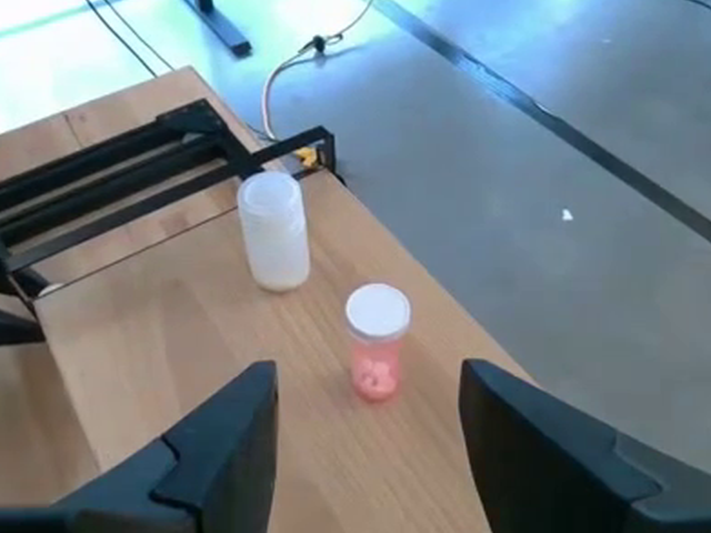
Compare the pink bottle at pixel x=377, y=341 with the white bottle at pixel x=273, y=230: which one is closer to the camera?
pink bottle

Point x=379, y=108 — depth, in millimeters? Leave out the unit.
2074

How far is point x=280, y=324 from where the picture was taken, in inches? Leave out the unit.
12.5

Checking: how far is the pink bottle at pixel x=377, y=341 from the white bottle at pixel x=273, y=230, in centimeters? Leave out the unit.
8.6

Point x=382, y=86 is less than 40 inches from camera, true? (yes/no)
no

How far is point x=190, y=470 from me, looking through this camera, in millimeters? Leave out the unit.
63

